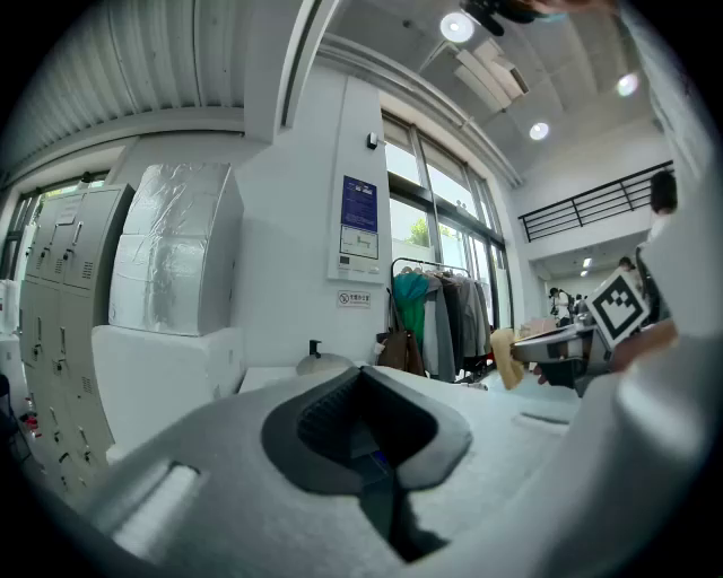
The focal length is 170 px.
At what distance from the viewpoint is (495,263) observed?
3.054m

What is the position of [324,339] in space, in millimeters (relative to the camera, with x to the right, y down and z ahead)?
(-227, 330, 1045)

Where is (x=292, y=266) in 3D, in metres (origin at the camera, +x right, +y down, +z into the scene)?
(-0.424, -0.126, 1.013)

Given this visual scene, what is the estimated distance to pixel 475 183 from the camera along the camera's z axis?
10.586 feet

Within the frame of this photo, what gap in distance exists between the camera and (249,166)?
936mm

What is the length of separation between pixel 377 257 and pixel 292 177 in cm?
87.0

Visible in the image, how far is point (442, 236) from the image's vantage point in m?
2.210

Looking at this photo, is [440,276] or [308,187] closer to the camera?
[308,187]

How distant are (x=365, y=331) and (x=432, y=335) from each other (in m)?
0.460

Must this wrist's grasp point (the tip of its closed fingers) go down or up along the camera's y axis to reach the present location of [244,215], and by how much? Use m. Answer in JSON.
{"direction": "up", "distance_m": 0.507}

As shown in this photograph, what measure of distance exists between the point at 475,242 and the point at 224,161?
11.496ft

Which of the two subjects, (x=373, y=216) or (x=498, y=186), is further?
(x=498, y=186)

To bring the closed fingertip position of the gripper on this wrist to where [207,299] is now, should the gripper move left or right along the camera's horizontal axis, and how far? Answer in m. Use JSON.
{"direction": "left", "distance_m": 0.567}

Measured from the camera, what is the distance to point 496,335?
207 millimetres

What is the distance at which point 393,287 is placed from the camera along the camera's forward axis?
1.259 meters

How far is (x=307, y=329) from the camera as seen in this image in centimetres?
100.8

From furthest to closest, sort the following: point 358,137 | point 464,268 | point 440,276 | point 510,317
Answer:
1. point 510,317
2. point 464,268
3. point 358,137
4. point 440,276

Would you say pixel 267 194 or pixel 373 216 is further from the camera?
pixel 373 216

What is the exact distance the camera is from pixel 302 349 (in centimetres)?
97.4

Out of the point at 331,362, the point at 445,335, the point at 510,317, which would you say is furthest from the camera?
the point at 510,317

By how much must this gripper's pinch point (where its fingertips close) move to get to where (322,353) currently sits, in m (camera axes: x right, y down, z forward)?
(-0.223, 0.326, 0.811)

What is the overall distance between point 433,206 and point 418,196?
0.273 meters

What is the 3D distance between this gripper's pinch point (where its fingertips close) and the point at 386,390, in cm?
2.9

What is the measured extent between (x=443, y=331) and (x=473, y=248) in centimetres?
224.1

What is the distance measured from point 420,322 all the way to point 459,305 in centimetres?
35.1

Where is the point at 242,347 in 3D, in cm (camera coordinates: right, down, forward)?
(-65.0, 33.1, 80.4)

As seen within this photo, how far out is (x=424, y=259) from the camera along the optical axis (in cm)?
195.2
